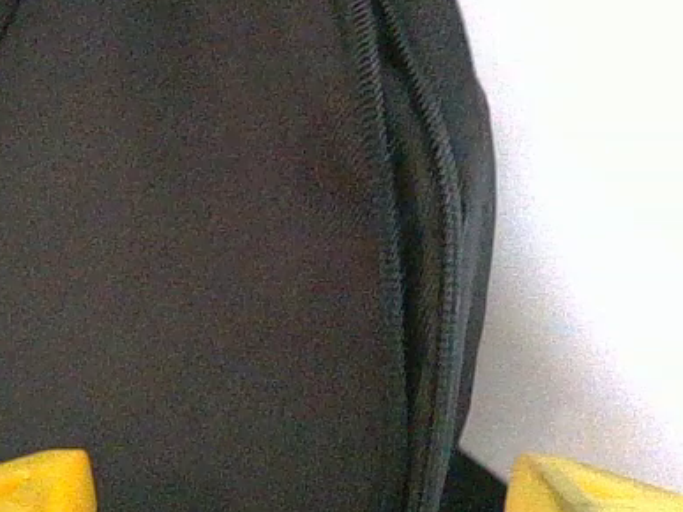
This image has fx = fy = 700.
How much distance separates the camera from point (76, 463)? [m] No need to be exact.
The camera sees point (76, 463) at a depth of 0.09 m.
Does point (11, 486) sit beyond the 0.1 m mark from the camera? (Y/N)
N
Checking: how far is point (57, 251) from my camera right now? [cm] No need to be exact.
Looking through the camera, point (57, 251) is about 21 cm away.
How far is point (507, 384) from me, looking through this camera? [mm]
The distance between the lens and point (507, 384) is 205 mm.
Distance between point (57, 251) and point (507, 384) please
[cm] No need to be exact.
The segment joining point (57, 251) and point (507, 384) has a length of 14 cm.
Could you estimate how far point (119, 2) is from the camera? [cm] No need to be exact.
The depth of point (119, 2) is 20 cm.
